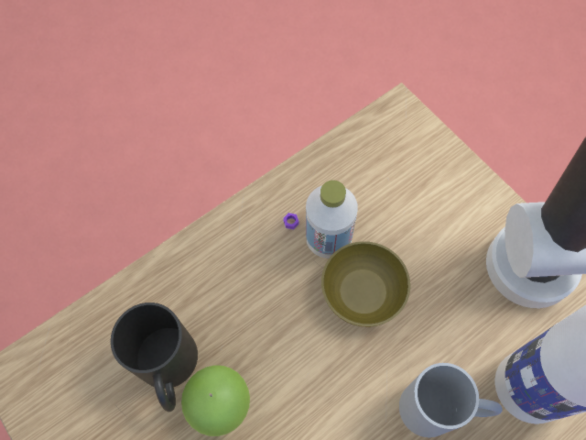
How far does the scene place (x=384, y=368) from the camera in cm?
74.3

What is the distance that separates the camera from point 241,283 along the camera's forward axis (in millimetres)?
792

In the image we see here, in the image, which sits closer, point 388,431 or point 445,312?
point 388,431

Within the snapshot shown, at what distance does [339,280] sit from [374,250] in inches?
2.39

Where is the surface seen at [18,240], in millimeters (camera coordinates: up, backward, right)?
(-57, -1643, -759)

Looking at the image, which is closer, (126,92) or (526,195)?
(526,195)

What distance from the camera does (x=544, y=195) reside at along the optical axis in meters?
1.672

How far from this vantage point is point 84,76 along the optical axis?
1.871m

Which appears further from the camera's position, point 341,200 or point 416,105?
point 416,105

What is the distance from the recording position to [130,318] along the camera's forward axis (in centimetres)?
68.3

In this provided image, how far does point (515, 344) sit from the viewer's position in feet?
2.469

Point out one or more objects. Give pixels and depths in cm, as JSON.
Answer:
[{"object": "bowl", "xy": [365, 283], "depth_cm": 78.5}, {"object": "bottle", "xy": [330, 218], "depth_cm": 71.0}]

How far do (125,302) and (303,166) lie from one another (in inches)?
12.25

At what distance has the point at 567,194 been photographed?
1.985 ft

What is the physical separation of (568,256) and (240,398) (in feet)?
1.317

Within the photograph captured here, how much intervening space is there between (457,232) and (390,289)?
0.129 m

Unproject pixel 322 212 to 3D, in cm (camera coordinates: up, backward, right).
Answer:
(0.9, -70.9, 3.6)

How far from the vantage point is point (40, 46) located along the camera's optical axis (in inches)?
75.77
